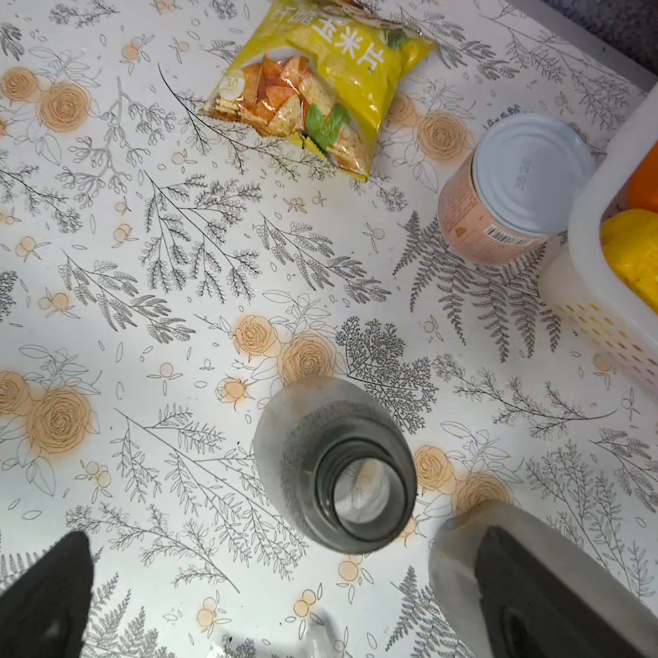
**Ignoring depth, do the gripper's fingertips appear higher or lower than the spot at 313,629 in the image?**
Higher

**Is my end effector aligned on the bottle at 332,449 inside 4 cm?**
Yes

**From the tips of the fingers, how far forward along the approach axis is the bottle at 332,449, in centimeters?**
4.9 cm

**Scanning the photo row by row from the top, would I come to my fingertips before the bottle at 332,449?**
No

